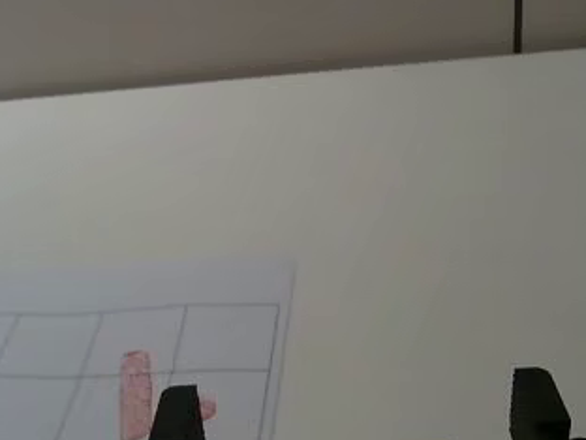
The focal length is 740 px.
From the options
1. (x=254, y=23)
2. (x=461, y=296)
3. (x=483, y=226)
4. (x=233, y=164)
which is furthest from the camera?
(x=254, y=23)

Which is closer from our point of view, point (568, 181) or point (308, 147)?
point (568, 181)

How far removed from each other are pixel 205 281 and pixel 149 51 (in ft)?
0.57

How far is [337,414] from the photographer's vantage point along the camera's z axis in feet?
0.92

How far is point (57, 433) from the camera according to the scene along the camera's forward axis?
0.949 feet

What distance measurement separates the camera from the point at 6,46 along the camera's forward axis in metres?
0.45

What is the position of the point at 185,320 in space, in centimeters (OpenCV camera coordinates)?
(-4.6, 4.3, 32.2)

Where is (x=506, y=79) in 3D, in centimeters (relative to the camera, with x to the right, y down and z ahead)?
(11.8, -7.7, 40.2)

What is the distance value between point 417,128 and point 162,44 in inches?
6.42

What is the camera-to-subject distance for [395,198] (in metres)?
0.35

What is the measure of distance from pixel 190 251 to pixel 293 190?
0.06 m

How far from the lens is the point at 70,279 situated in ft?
1.15

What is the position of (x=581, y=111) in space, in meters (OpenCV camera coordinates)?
(0.150, -0.056, 0.375)

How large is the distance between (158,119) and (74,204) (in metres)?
0.07

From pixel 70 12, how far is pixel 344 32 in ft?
0.52

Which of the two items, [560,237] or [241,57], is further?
[241,57]

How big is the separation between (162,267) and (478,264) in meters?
0.14

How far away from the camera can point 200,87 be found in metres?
0.44

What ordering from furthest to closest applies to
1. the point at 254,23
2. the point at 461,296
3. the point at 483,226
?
the point at 254,23, the point at 483,226, the point at 461,296

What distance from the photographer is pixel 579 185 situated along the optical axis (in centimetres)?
34.3

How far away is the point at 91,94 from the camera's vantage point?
0.45m

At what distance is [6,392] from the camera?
1.007ft

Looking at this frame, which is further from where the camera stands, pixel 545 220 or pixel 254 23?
pixel 254 23
